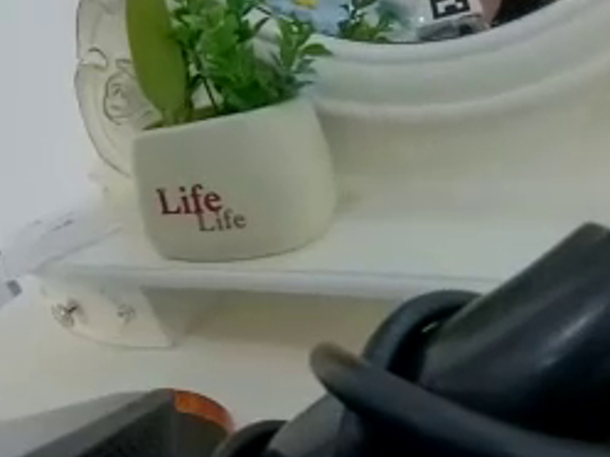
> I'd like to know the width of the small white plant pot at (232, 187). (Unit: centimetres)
7.4 centimeters
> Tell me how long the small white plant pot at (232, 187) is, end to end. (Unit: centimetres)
11.1 centimeters
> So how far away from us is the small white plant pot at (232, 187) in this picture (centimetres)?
18.2 centimeters
